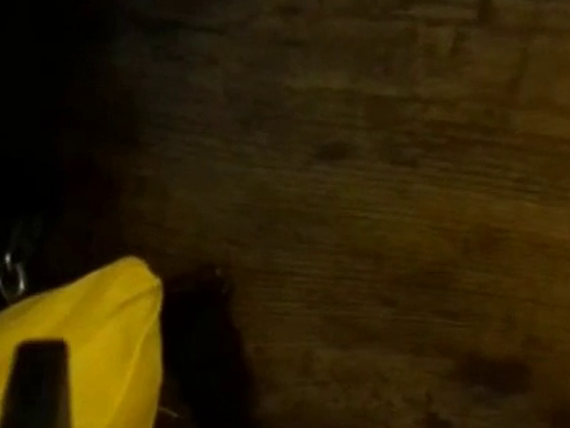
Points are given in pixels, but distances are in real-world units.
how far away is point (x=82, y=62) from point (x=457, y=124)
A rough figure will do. 12 centimeters
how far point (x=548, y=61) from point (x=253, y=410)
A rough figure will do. 14 centimeters
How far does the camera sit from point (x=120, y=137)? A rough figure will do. 33 centimeters
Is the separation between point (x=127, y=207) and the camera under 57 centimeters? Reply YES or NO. YES
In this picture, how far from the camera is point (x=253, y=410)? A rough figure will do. 33 centimeters
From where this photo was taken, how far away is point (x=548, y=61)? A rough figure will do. 32 centimeters
